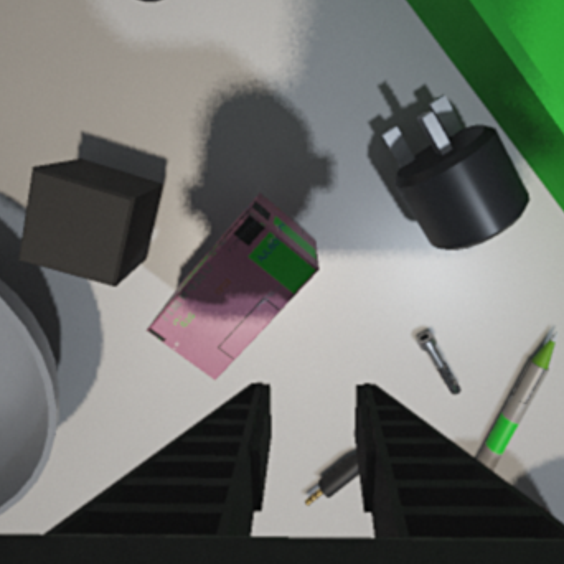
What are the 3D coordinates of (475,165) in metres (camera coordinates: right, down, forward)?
(0.067, -0.040, 0.140)

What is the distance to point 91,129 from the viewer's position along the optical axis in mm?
181

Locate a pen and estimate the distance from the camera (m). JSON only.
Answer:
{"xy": [517, 404], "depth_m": 0.213}

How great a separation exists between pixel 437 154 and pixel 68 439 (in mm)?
230

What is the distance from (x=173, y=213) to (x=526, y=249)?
0.537 ft

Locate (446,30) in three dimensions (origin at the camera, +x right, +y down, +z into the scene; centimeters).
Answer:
(6.1, -9.4, 14.7)

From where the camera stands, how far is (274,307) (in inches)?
6.38

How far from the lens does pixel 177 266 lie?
7.97 inches

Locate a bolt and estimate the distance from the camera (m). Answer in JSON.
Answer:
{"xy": [439, 361], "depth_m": 0.207}

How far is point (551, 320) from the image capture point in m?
0.205

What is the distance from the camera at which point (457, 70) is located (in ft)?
0.542

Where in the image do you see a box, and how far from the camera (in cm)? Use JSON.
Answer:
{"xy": [238, 287], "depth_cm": 16.0}

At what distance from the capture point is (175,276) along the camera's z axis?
0.204 m

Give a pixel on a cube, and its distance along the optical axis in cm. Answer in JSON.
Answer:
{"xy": [89, 220], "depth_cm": 15.8}

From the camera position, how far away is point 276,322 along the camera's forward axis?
0.211 meters

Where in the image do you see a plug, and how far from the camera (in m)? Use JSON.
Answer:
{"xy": [457, 180], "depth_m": 0.143}

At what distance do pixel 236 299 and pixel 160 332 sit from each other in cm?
3.2

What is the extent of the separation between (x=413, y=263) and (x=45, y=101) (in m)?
0.174

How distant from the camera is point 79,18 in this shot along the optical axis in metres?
0.166
